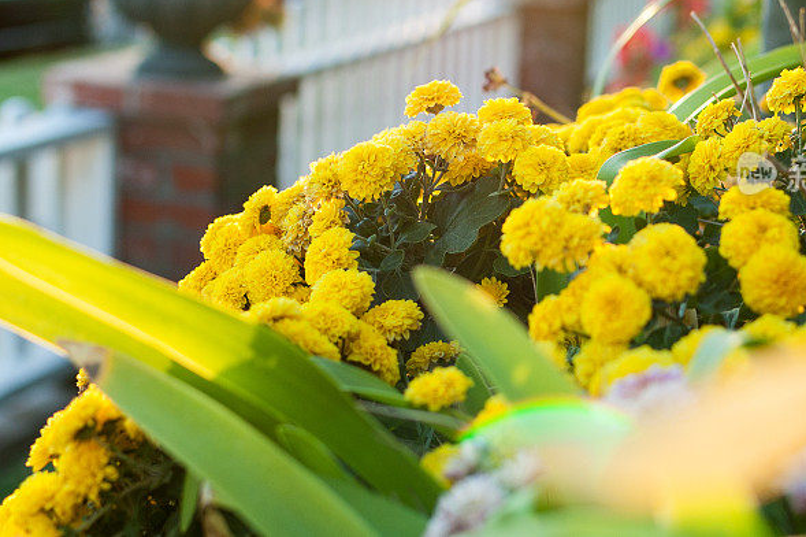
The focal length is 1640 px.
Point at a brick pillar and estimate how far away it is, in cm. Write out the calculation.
Location: (175, 150)
Edge pixels: (118, 54), (216, 215)
Size in the image = √((216 - 118)² + (215 - 54)²) = 188 px
Real size ≈ 55.4 cm
Depth = focal length × real size / size in the image = 1640 × 55.4 / 188 = 483.3 cm
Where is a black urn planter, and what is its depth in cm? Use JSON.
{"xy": [182, 2], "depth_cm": 487.5}
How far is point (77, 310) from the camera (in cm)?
216.9
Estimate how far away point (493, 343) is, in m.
2.120
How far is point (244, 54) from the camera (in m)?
5.244
